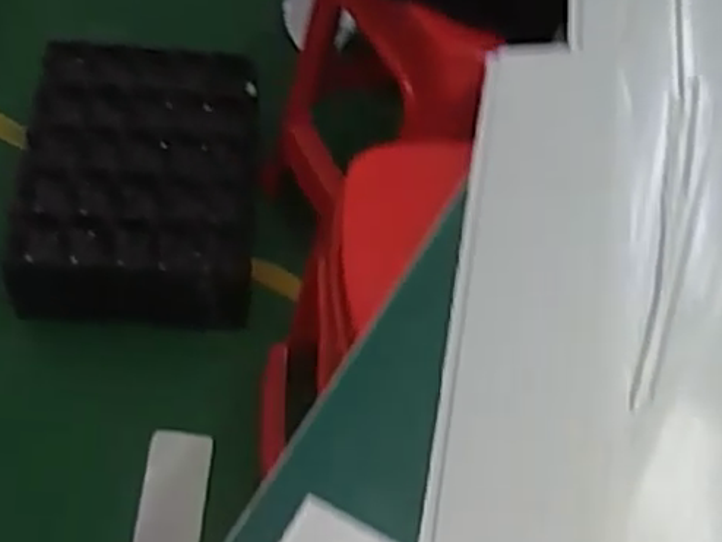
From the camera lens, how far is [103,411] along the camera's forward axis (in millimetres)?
1333

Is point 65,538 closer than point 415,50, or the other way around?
point 415,50

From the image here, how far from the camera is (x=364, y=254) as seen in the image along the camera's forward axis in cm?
83.8

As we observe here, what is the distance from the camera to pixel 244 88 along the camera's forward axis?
4.647 feet

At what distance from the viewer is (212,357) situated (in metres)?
1.303

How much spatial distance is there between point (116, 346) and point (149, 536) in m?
0.313

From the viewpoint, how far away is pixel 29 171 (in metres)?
1.306

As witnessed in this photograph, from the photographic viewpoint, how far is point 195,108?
1406mm

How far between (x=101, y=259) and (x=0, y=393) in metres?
0.302

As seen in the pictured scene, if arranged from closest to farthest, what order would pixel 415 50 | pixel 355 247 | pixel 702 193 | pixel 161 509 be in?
pixel 702 193
pixel 355 247
pixel 415 50
pixel 161 509

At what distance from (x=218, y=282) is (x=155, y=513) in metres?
0.327

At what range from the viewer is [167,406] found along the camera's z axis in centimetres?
132.3

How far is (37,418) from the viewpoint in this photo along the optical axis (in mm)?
1325

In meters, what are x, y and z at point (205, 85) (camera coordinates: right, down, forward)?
(-0.247, -0.287, 1.436)

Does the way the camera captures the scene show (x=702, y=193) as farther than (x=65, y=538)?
No

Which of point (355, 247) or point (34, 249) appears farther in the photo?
point (34, 249)

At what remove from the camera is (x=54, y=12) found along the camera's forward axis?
6.569 ft

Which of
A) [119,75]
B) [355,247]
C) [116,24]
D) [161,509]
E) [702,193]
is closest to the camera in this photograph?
[702,193]

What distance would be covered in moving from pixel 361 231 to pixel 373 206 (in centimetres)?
2.6

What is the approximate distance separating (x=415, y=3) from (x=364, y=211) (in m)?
0.298

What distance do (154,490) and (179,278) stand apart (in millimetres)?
291

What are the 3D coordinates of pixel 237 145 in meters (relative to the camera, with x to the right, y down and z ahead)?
(-0.187, -0.185, 1.362)

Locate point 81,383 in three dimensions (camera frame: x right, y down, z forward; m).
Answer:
(-0.428, 0.171, 1.335)
